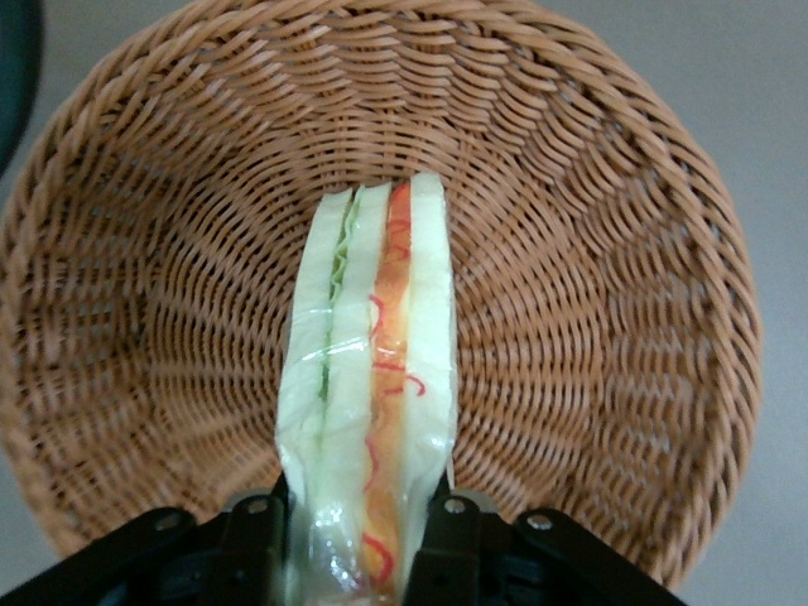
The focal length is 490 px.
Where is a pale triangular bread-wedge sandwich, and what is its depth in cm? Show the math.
Position in the image: (369, 393)
Endpoints: (279, 389), (456, 389)
Size in pixels = 456 - 279 = 177 px
Actual size ~ 4.9 cm
Depth = focal length * actual size / size in pixels = 490 * 4.9 / 177 = 13.6 cm
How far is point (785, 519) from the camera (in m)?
0.24
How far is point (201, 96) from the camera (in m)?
0.18
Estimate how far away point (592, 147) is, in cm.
17.8
